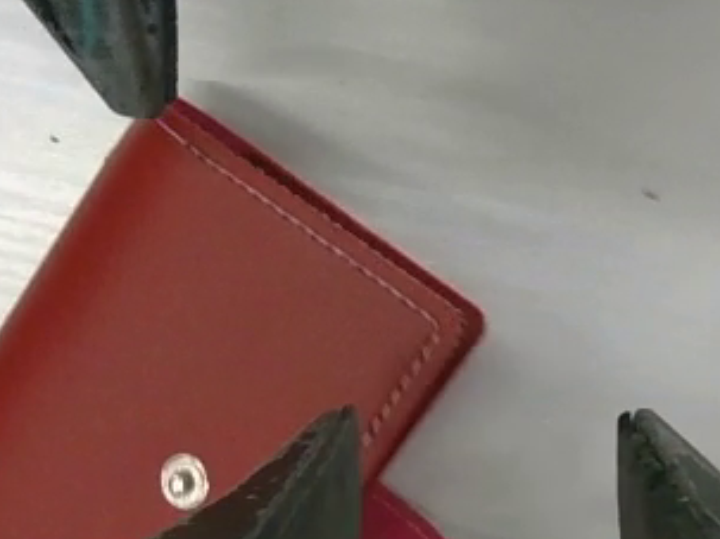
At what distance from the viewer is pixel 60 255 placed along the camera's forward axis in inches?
7.26

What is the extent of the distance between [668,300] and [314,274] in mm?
75

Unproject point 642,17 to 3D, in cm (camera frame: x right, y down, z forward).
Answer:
(5.4, -4.8, 19.3)

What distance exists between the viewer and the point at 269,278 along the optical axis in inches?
6.85

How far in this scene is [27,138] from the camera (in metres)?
0.21

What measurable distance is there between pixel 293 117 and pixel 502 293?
53 mm

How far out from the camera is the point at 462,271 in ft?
0.67

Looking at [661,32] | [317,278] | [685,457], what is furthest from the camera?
[661,32]

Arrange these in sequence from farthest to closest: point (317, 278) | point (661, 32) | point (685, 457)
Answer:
point (661, 32), point (317, 278), point (685, 457)

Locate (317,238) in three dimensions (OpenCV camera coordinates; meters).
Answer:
(-0.006, -0.005, 0.172)

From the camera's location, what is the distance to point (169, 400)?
178 millimetres

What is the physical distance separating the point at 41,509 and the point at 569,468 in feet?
0.33

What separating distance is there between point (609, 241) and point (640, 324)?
0.02 meters

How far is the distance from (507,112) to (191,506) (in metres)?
0.09

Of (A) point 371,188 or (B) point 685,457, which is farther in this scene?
(A) point 371,188

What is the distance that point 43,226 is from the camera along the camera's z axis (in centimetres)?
21.1

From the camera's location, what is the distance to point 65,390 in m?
0.18

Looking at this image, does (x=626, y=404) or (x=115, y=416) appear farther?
(x=626, y=404)

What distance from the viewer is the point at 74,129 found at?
0.21m

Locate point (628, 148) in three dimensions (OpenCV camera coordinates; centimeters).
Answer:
(5.3, -2.4, 19.7)

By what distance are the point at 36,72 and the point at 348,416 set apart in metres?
0.10

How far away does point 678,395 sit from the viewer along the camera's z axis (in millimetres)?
202

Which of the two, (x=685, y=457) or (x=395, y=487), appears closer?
(x=685, y=457)
